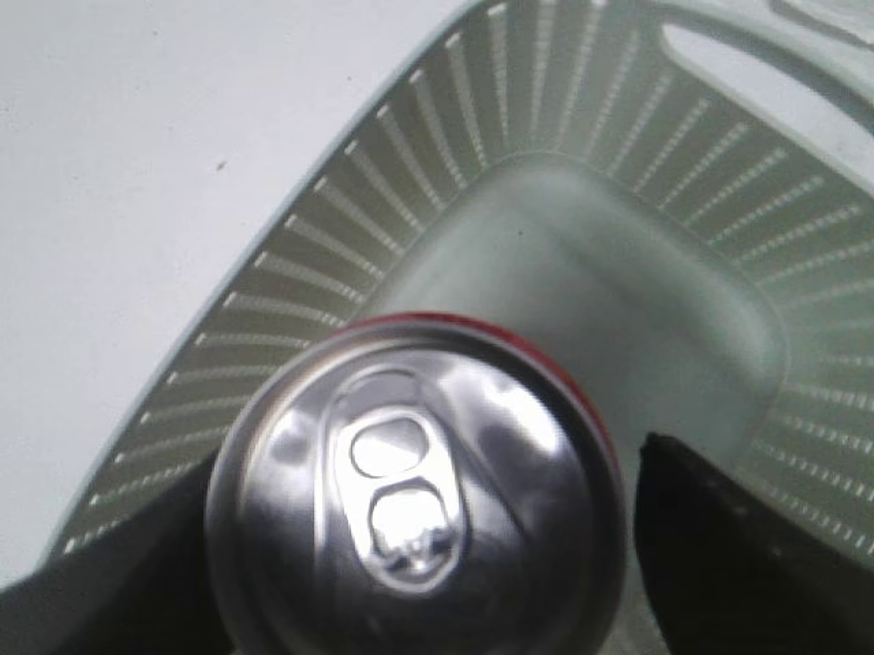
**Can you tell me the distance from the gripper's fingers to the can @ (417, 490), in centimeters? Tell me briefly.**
The gap from the gripper tips to the can @ (417, 490) is around 3.4 cm.

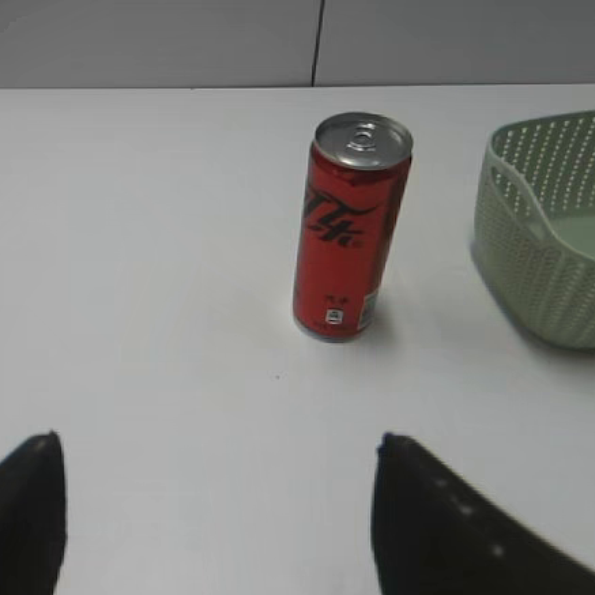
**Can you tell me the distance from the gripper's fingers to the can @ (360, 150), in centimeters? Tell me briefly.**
The gap from the gripper tips to the can @ (360, 150) is around 27.0 cm.

